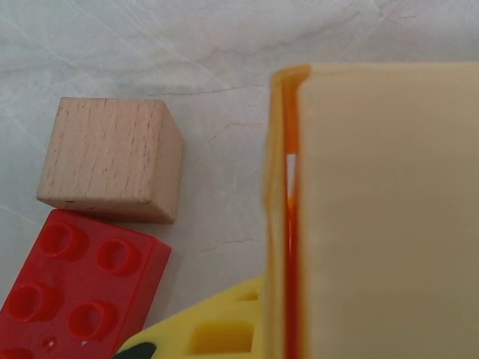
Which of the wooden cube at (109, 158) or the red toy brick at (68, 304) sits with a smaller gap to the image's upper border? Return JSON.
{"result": "the wooden cube"}
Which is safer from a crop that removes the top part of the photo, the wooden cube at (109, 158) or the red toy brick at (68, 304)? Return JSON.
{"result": "the red toy brick"}
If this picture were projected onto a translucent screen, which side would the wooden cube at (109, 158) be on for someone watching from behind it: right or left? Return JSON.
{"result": "right"}
